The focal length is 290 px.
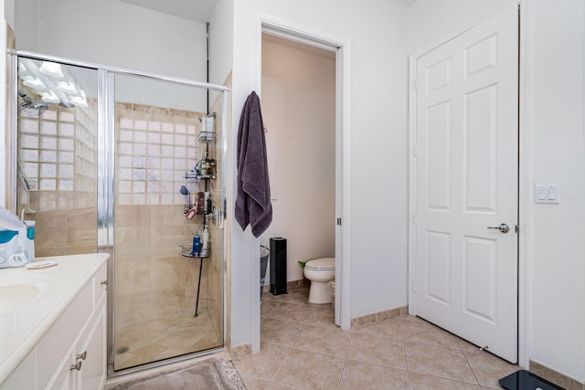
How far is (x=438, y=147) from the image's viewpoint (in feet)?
7.71

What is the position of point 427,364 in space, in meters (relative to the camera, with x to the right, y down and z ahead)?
(0.86, 1.08, 1.83)

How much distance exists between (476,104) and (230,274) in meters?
2.10

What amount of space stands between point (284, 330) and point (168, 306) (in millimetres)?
902

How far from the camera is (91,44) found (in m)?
2.46

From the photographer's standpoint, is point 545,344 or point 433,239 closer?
point 545,344

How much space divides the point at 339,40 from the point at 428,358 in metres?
2.40

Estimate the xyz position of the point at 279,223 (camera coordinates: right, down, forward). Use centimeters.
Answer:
(-15, 32, 329)

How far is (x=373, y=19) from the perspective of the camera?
97.0 inches

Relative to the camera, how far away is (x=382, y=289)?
250cm

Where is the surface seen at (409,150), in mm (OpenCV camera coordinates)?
(1056, -403, 2592)

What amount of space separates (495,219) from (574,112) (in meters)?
0.74

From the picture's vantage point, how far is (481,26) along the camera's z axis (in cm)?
202

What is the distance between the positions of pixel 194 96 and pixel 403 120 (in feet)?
5.86

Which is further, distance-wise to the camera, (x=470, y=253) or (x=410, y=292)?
(x=410, y=292)

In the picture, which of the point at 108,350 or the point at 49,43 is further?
the point at 49,43

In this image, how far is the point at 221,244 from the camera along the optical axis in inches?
81.7

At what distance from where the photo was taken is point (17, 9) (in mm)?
1971

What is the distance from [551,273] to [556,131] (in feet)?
2.66

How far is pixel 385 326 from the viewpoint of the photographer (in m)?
2.37

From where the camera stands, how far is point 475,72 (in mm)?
2064

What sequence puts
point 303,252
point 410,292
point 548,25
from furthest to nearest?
1. point 303,252
2. point 410,292
3. point 548,25

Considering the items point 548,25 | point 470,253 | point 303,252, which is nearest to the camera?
point 548,25
